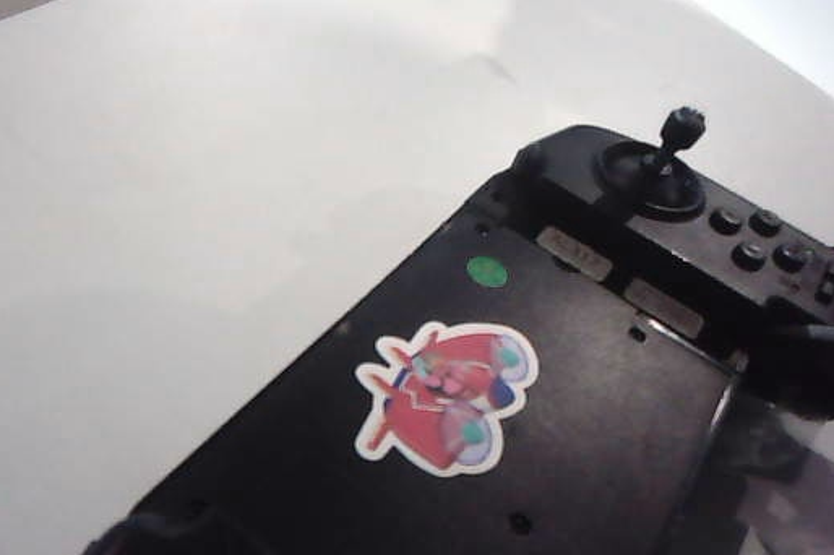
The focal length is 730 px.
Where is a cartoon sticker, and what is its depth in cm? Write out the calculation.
Position in the image: (445, 388)
Opposite edges: (374, 397), (525, 402)
Size in pixels = √((525 - 374)² + (402 - 397)²) = 151 px
Real size ≈ 3.3 cm
Depth = focal length × real size / size in pixels = 730 × 3.3 / 151 = 16.0 cm
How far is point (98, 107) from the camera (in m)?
0.208
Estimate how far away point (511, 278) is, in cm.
18.2
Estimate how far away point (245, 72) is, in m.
0.237
